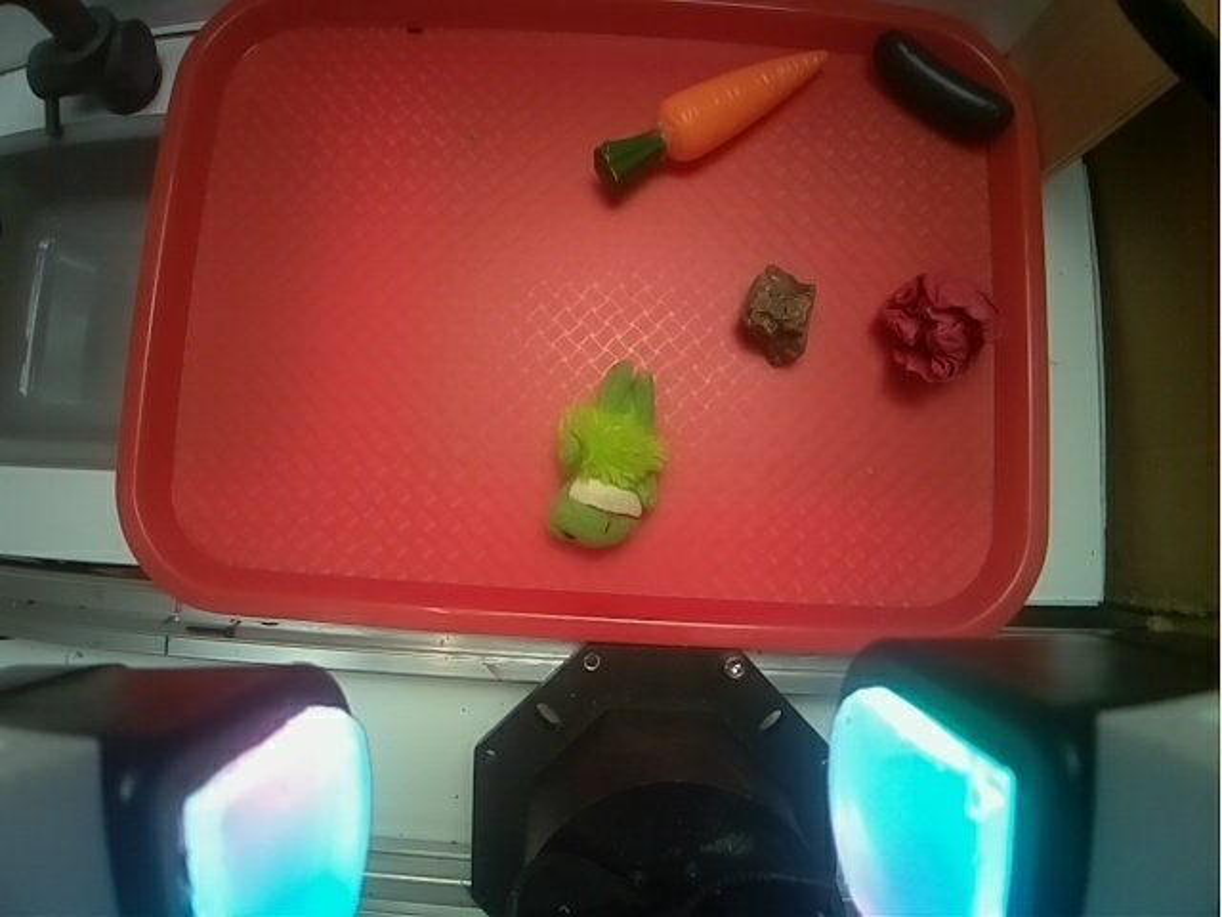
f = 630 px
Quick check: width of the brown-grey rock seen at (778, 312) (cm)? 2.9 cm or so.
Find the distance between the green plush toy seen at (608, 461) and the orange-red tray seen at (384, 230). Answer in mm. The distance is about 152 mm.
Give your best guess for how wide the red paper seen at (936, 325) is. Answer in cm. The red paper seen at (936, 325): about 4.3 cm.
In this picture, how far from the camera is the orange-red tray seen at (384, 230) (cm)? 28.8 cm, roughly.
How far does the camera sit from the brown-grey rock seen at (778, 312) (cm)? Roughly 26.7 cm.
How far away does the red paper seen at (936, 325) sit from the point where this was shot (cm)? Roughly 25.6 cm from the viewpoint.
